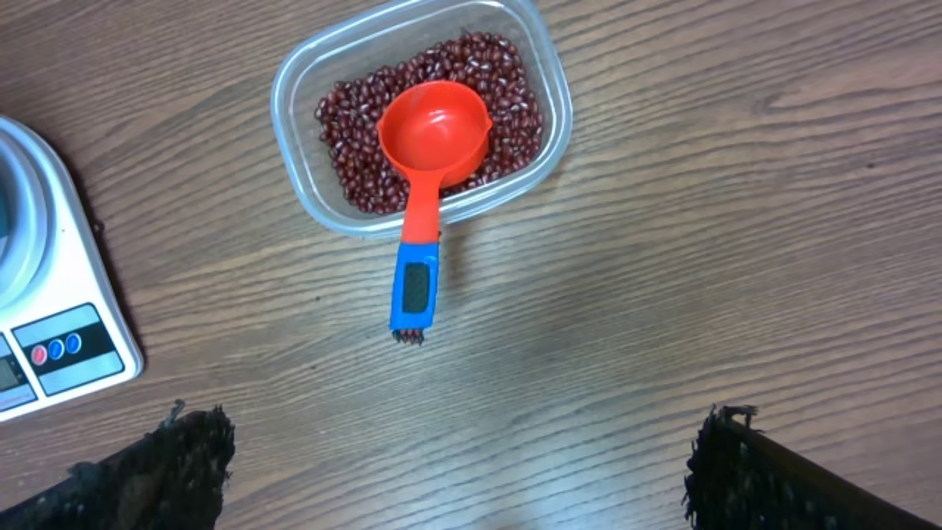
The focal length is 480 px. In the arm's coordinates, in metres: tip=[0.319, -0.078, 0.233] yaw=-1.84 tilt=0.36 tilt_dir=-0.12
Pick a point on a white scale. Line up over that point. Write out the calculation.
White scale: at (69, 354)
Spot straight below the gripper: (487, 287)
Gap right in the picture ≈ -0.302 m
Gap up in the picture ≈ -0.050 m
Picture right, in the arm's axes = (cos(yaw), sin(yaw)) = (cos(-1.84), sin(-1.84)) = (-0.266, -0.964)
Picture up, in the arm's axes = (-sin(yaw), cos(yaw)) = (0.964, -0.266)
Move = gap right × picture right + gap up × picture up = -0.302 × (-0.266, -0.964) + (-0.050) × (0.964, -0.266) = (0.032, 0.304) m
New position = tip + move = (0.319, -0.078) + (0.032, 0.304) = (0.351, 0.226) m
Length of the move = √(0.032² + 0.304²) = 0.306 m
Already lined up (within 0.02 m)? 0.306 ≥ 0.02, so no
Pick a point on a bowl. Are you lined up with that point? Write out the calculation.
Bowl: at (401, 28)
Spot straight below the gripper: (487, 287)
Gap right in the picture ≈ -0.048 m
Gap up in the picture ≈ 0.153 m
Picture right, in the arm's axes = (cos(yaw), sin(yaw)) = (cos(-1.84), sin(-1.84)) = (-0.266, -0.964)
Picture up, in the arm's axes = (-sin(yaw), cos(yaw)) = (0.964, -0.266)
Move = gap right × picture right + gap up × picture up = -0.048 × (-0.266, -0.964) + 0.153 × (0.964, -0.266) = (0.160, 0.006) m
New position = tip + move = (0.319, -0.078) + (0.160, 0.006) = (0.479, -0.072) m
Length of the move = √(0.160² + 0.006²) = 0.160 m
Lined up (within 0.02 m)? 0.160 ≥ 0.02, so no
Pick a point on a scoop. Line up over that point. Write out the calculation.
Scoop: at (433, 125)
Spot straight below the gripper: (487, 287)
Gap right in the picture ≈ -0.034 m
Gap up in the picture ≈ 0.104 m
Picture right, in the arm's axes = (cos(yaw), sin(yaw)) = (cos(-1.84), sin(-1.84)) = (-0.266, -0.964)
Picture up, in the arm's axes = (-sin(yaw), cos(yaw)) = (0.964, -0.266)
Move = gap right × picture right + gap up × picture up = -0.034 × (-0.266, -0.964) + 0.104 × (0.964, -0.266) = (0.109, 0.005) m
New position = tip + move = (0.319, -0.078) + (0.109, 0.005) = (0.428, -0.073) m
Length of the move = √(0.109² + 0.005²) = 0.109 m
Already lined up (within 0.02 m)? 0.109 ≥ 0.02, so no
